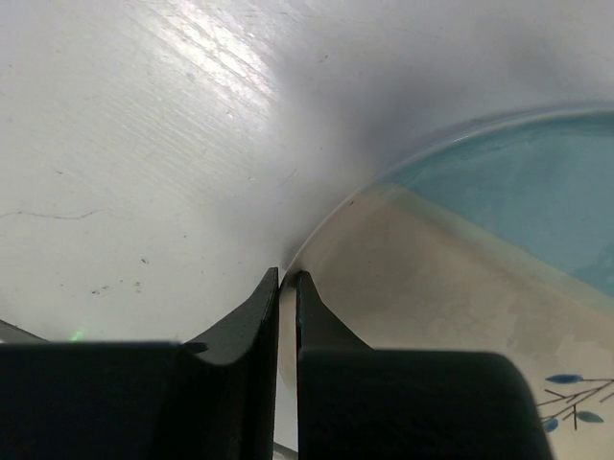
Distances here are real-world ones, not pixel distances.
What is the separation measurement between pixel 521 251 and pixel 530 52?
0.228ft

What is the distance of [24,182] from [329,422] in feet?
0.574

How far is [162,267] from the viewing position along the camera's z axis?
170 millimetres

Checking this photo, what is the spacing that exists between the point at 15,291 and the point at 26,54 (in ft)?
0.411

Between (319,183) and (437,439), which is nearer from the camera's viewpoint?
(437,439)

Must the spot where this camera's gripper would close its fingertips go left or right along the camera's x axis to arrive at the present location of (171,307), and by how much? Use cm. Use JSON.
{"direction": "left", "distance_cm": 6.0}

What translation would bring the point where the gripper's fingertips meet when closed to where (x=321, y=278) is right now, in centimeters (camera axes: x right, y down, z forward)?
(1.3, 0.2, 0.9)

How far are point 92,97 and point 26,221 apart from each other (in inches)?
2.90

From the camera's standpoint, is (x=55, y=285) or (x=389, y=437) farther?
(x=55, y=285)

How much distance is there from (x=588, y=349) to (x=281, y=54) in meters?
0.175

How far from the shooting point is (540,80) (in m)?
0.113

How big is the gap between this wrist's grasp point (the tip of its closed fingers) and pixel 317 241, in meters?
0.018

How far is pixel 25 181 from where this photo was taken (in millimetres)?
153

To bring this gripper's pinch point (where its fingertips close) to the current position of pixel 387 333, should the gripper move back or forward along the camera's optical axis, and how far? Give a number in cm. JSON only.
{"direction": "forward", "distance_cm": 2.2}

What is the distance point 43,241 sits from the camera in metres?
0.170

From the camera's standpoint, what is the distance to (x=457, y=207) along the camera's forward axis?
13.3 centimetres

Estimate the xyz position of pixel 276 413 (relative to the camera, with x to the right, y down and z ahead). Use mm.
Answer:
(-6, 38, 78)

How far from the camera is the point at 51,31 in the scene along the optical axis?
0.120 metres

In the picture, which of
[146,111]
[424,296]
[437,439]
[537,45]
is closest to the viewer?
[437,439]

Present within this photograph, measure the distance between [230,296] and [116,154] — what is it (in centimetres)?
7.8

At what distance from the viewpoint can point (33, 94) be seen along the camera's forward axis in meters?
0.133

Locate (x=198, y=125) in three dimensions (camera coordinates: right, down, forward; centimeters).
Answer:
(-3.8, -3.8, 13.2)

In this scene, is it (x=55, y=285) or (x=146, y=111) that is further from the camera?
(x=55, y=285)

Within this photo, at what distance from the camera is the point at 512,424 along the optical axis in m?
0.030

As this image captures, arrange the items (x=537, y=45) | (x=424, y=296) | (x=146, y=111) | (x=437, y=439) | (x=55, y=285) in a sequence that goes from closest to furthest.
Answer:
(x=437, y=439) < (x=537, y=45) < (x=146, y=111) < (x=424, y=296) < (x=55, y=285)

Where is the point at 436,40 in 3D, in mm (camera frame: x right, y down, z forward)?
(39, -57, 110)

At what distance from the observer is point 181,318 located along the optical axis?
0.188m
